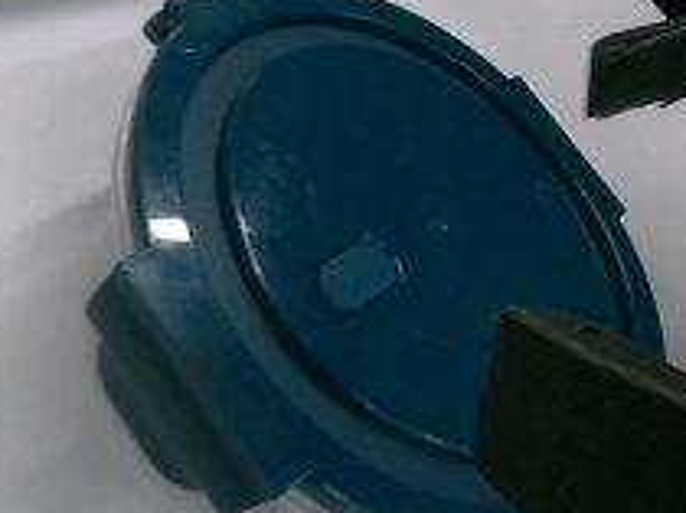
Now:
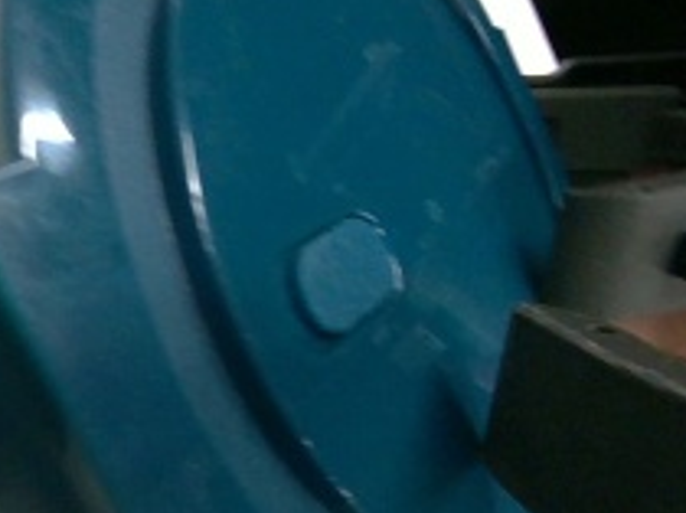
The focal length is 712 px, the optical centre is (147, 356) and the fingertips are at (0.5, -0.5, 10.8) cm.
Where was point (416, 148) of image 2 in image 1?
[429, 187]
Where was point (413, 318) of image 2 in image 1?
[420, 297]
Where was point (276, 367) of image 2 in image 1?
[309, 334]
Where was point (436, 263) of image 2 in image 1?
[441, 260]
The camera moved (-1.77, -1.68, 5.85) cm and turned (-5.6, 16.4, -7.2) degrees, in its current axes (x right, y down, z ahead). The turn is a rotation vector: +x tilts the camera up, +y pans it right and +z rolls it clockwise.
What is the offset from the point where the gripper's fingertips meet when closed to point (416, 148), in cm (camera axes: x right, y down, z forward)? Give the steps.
In image 1: (429, 187)
Lens distortion: small
Corrected for the turn = (429, 187) rotated by (5.6, -16.4, 7.2) degrees = (238, 149)
Shift in x = 238 - 416 = -178 px
Pixels from centre = 238 - 147 = 91 px
Depth = (focal length * move right - pixels from centre * move ahead) / shift = (712 * (-1.77) - 91 * 5.85) / (-178) = (-1260.24 - 532.35) / (-178) = -1792.59 / (-178) = 10.1 cm
Right of the camera = (x - centre x) * depth / focal length = (416 - 147) * 10.1 / 712 = 3.8 cm
Down from the camera = (y - centre y) * depth / focal length = (148 - 356) * 10.1 / 712 = -3.0 cm
From the fingertips = (right, down, depth) - fingertips = (3.8, -3.0, 10.1) - (0.5, -0.5, 10.8) = (3.3, -2.5, -0.7) cm
Between the fingers? no
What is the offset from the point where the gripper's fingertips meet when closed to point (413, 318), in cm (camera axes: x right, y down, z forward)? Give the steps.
In image 1: (420, 297)
Lens distortion: small
Corrected for the turn = (420, 297) rotated by (5.6, -16.4, 7.2) degrees = (215, 253)
Shift in x = 215 - 413 = -198 px
Pixels from centre = 215 - 147 = 68 px
Depth = (focal length * move right - pixels from centre * move ahead) / shift = (712 * (-1.77) - 68 * 5.85) / (-198) = (-1260.24 - 397.8) / (-198) = -1658.04 / (-198) = 8.4 cm
Right of the camera = (x - centre x) * depth / focal length = (413 - 147) * 8.4 / 712 = 3.1 cm
Down from the camera = (y - centre y) * depth / focal length = (318 - 356) * 8.4 / 712 = -0.4 cm
From the fingertips = (right, down, depth) - fingertips = (3.1, -0.4, 8.4) - (0.5, -0.5, 10.8) = (2.6, 0.1, -2.4) cm
Between the fingers? maybe
